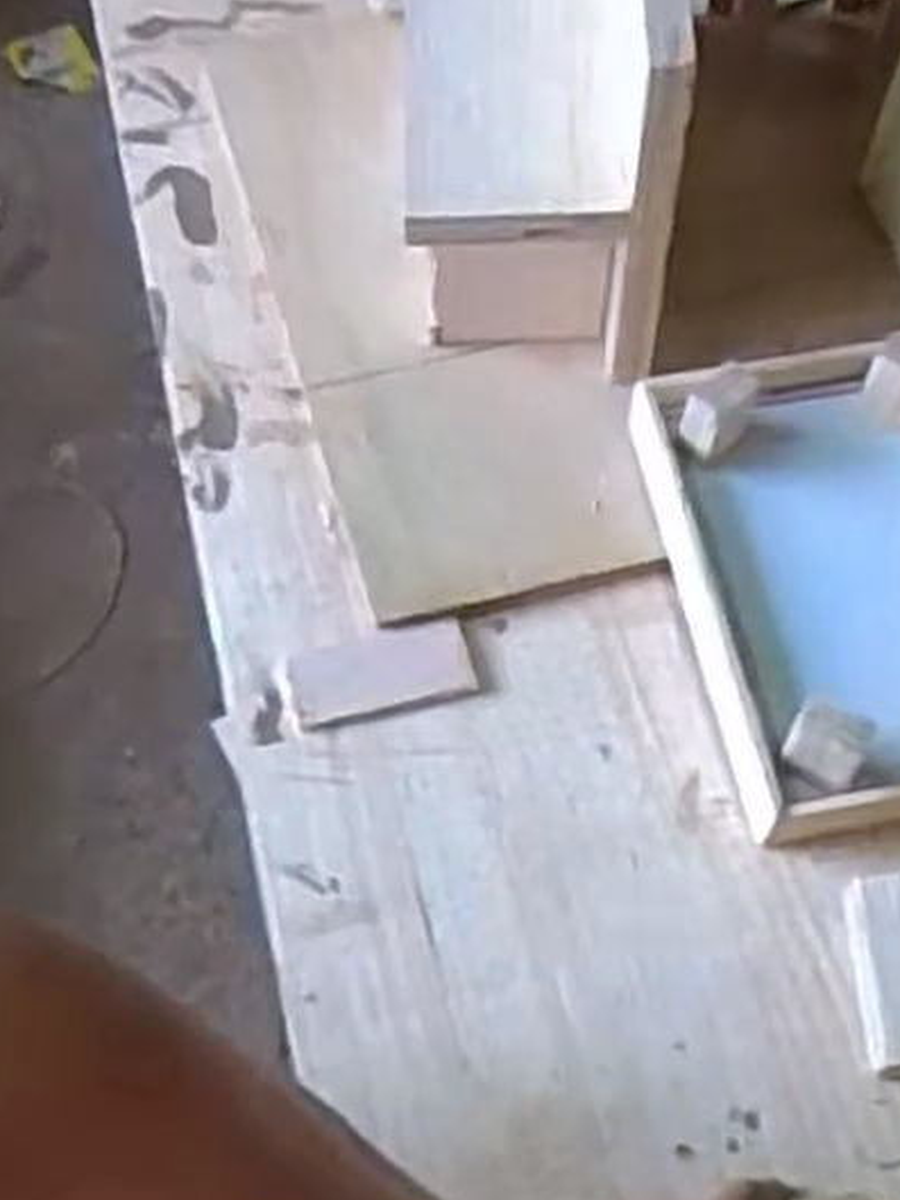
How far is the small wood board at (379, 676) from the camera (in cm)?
68.6
